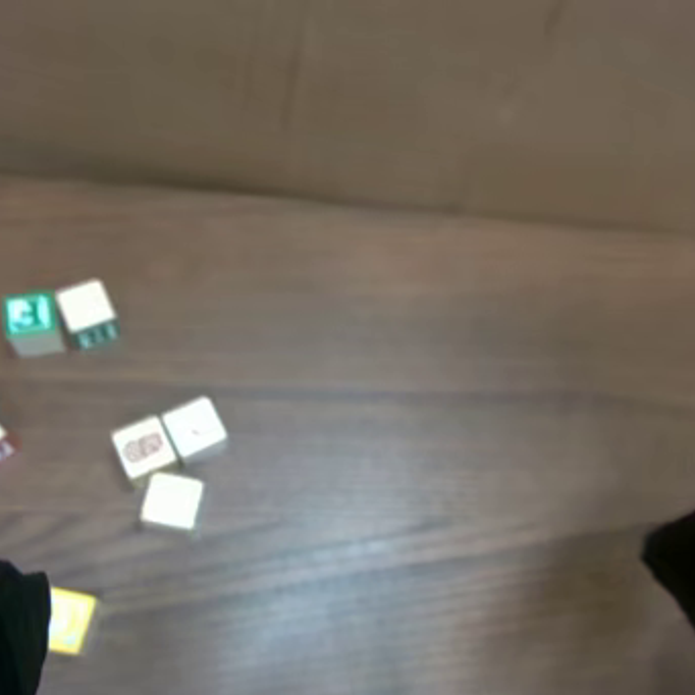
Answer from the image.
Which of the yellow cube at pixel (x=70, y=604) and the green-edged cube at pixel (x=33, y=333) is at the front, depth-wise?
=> The yellow cube.
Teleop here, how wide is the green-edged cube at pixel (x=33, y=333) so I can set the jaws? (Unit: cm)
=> Approx. 3.3 centimeters.
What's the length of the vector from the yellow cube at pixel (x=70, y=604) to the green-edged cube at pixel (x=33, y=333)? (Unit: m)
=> Approx. 0.169 meters.
